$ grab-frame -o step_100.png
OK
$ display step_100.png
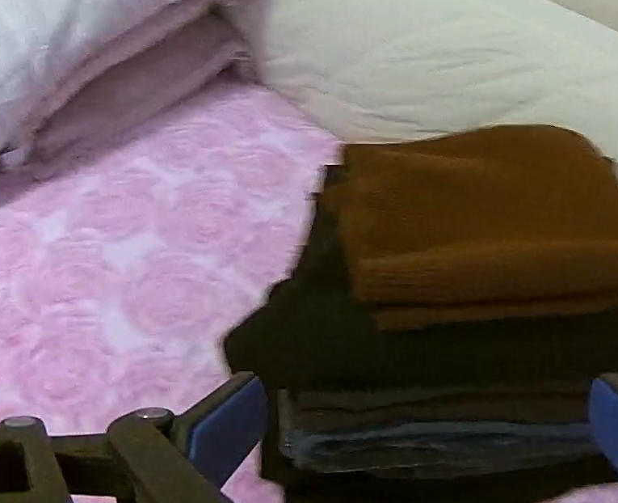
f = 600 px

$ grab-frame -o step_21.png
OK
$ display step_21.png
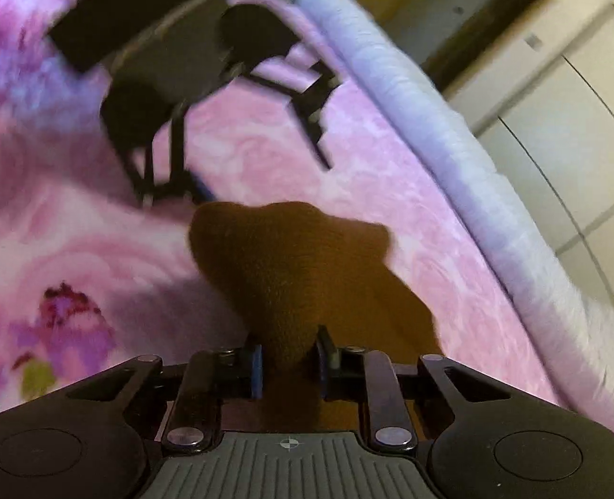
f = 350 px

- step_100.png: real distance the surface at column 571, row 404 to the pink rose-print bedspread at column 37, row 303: 22.1 inches.
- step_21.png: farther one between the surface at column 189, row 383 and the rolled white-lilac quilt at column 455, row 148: The rolled white-lilac quilt at column 455, row 148.
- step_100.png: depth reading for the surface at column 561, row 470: 18.5 inches.
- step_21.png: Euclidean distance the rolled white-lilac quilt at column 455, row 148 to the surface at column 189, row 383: 28.8 inches.
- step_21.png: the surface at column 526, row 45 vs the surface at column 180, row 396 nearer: The surface at column 180, row 396.
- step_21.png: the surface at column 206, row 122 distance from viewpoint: 12.1 inches.
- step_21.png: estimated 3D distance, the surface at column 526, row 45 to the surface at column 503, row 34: 5.7 inches.
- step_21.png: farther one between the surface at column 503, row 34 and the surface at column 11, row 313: The surface at column 503, row 34.
